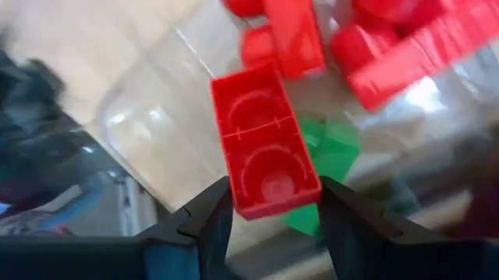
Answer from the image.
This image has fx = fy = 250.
In the camera on the hand, the green block at pixel [331, 138] is how much up or down from the gripper center line, in metres?

up: 0.011

How much more must the gripper move forward for its fingers to be level with the green block at pixel [331, 138], in metres?

0.025

Is the green block at pixel [331, 138] further left than the gripper is? Return a boolean.

false

